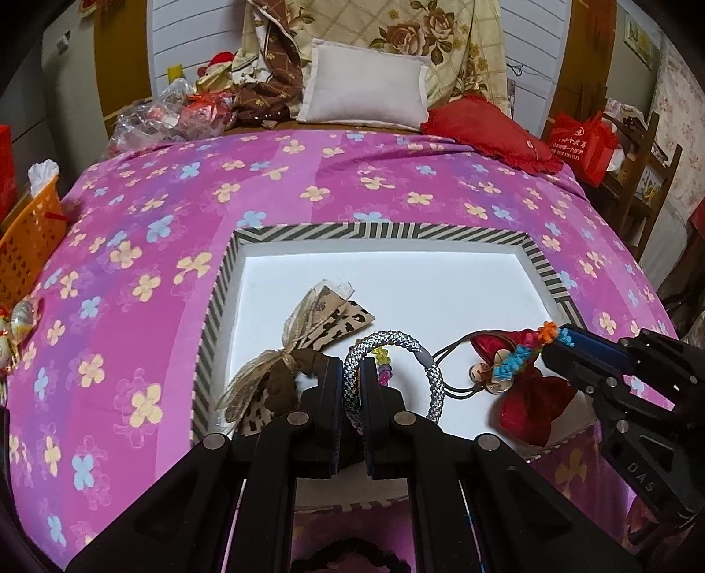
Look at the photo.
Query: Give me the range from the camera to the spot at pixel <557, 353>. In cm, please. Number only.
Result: 11.6
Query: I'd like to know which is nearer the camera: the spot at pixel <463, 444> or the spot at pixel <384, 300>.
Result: spot at pixel <463, 444>
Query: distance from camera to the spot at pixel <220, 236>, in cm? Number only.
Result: 28.2
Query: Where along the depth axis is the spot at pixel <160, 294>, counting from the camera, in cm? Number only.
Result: 22.5
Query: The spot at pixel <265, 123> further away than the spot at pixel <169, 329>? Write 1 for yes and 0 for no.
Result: 1
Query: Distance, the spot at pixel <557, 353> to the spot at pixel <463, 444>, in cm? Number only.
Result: 9.5
